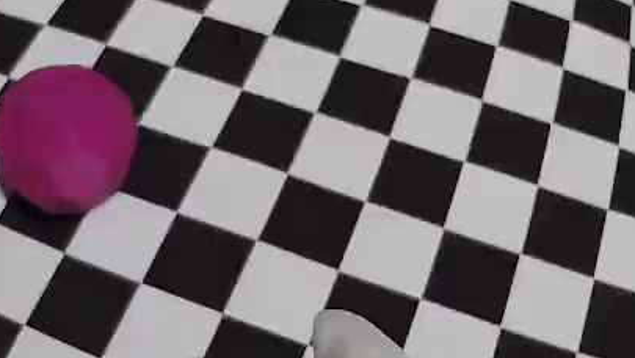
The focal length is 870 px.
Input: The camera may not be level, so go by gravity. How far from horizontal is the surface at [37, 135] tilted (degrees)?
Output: 26
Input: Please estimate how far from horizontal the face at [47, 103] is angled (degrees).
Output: 4
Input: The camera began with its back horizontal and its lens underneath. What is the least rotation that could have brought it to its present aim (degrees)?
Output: 32
